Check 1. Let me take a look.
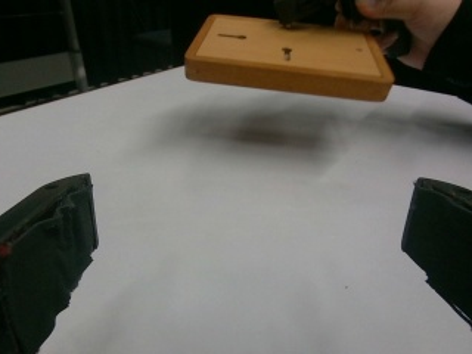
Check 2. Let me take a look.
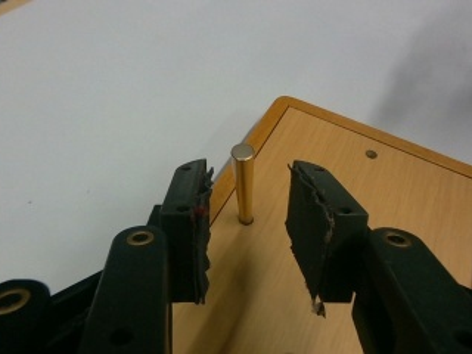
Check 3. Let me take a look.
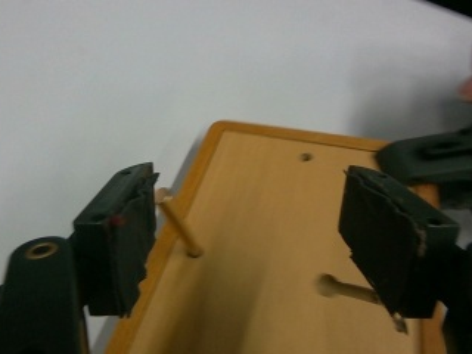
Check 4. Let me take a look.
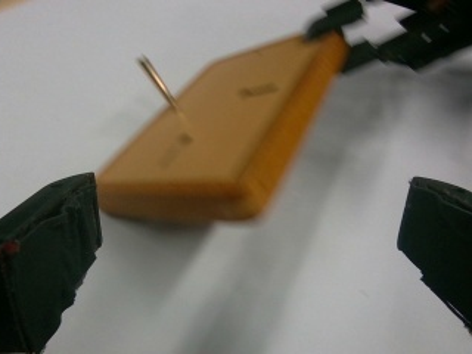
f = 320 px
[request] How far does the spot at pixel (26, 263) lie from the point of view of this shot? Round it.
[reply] 6 cm
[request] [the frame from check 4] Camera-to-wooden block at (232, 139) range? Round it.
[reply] 16 cm
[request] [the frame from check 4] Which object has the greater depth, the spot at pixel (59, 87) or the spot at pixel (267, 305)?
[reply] the spot at pixel (59, 87)
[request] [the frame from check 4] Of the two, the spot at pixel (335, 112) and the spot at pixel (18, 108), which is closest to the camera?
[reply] the spot at pixel (18, 108)
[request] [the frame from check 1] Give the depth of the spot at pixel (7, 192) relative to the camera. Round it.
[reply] 25 cm
